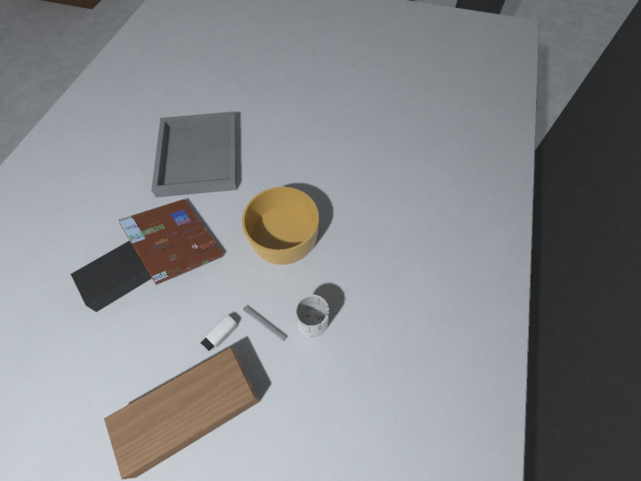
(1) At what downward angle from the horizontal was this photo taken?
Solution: Around 61°
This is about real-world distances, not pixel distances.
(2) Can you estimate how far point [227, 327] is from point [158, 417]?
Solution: Around 12.2 cm
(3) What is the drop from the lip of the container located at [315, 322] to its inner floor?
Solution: Around 4.3 cm
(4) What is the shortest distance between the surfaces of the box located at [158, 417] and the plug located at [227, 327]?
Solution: Around 1.8 cm
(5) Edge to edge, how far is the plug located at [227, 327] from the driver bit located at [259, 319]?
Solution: Around 1.8 cm
